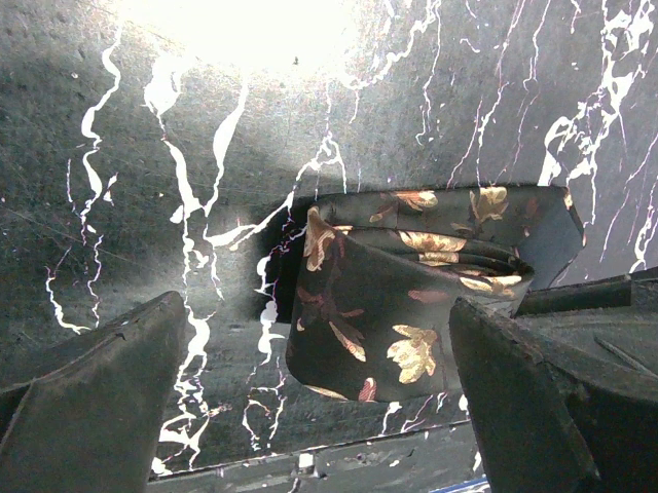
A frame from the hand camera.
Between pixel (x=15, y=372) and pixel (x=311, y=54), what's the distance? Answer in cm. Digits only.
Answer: 15.0
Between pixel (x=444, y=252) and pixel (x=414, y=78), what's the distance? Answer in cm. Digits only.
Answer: 8.5
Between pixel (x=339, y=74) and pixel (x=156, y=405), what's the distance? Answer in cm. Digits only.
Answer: 14.4
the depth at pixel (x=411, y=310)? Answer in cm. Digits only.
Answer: 16.5
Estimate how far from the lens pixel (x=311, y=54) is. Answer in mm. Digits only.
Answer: 180
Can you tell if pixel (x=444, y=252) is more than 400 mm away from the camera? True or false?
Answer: false
